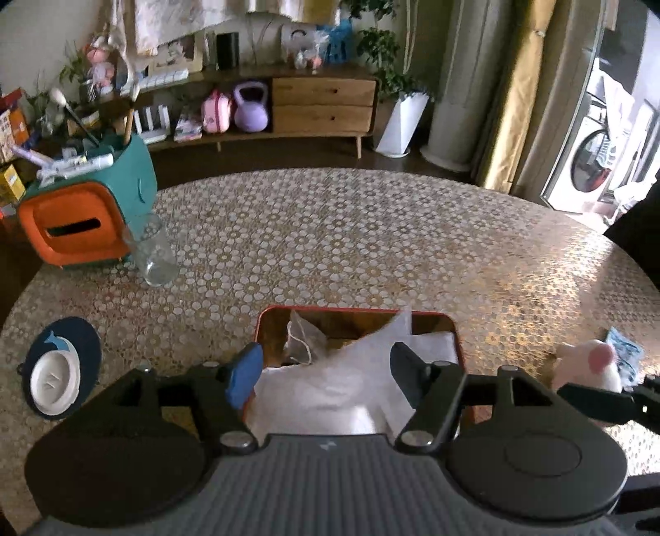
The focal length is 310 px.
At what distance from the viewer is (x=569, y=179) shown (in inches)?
54.11

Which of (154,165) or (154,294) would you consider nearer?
(154,294)

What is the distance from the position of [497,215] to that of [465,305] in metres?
0.255

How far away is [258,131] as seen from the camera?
55.42 inches

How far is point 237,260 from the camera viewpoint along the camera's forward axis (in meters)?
0.390

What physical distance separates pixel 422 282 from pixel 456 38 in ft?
4.990

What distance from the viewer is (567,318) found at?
35.6 centimetres

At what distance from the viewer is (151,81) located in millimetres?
1167

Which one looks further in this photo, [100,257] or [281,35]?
[281,35]

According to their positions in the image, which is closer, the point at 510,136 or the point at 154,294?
the point at 154,294

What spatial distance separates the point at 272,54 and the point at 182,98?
1.813 feet

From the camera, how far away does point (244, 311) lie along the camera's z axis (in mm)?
338

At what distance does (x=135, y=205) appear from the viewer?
0.334 metres

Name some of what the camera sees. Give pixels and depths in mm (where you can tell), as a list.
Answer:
- small clear packet [302, 344]
- floral tablecloth [371, 231]: 445 mm
- white dish [60, 372]
- red tin box [456, 336]: 260 mm
- white drawstring bag [342, 392]: 217 mm
- glass [152, 256]

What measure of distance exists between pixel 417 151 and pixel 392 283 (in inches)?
64.76

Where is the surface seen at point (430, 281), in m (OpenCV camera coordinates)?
(0.135, 0.009, 0.387)

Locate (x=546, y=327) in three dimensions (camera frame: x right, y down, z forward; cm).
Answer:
(30.6, 7.3, 34.5)

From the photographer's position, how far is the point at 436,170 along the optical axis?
1.616 m
